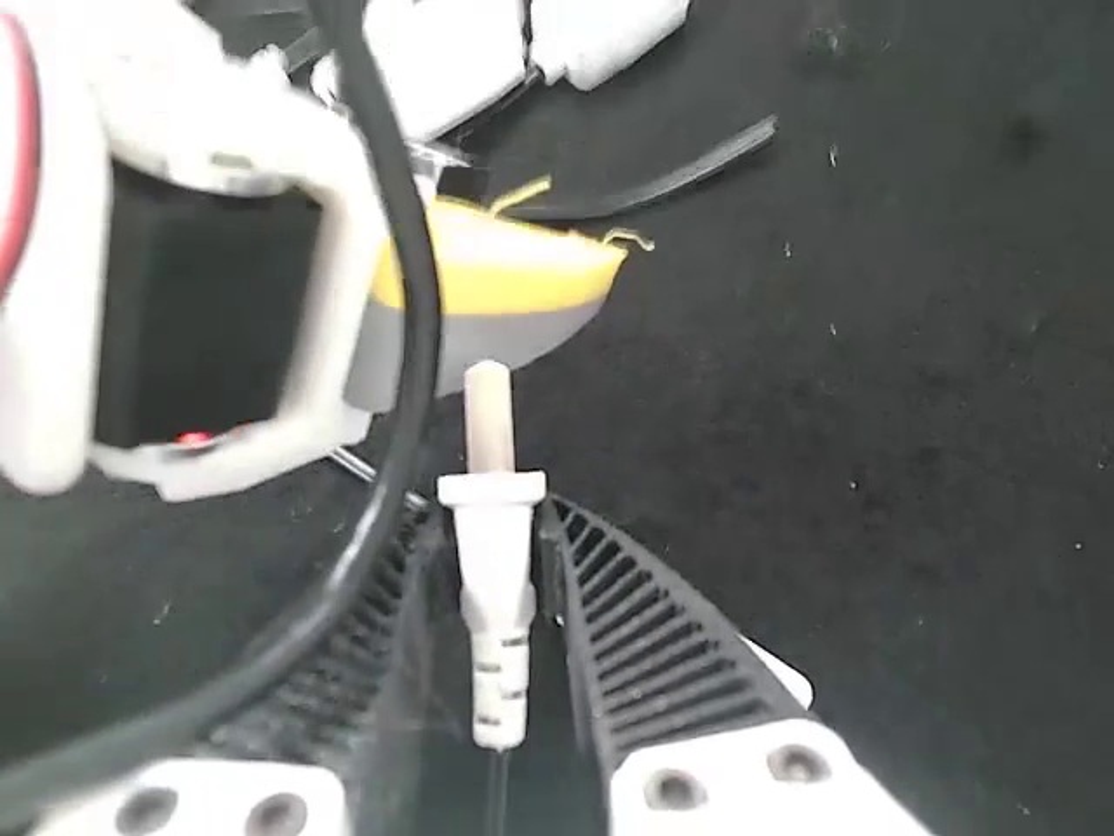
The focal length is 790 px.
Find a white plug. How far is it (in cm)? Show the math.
Pixel: (493, 500)
Endpoints: (492, 361), (492, 748)
Size in pixels = 748 - 361 = 387 px
Physical size ≈ 5.7 cm
Distance = focal length * physical size / size in pixels = 790 * 5.7 / 387 = 11.6 cm
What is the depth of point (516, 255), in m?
0.114
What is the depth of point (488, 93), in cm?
24.5
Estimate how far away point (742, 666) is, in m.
0.089
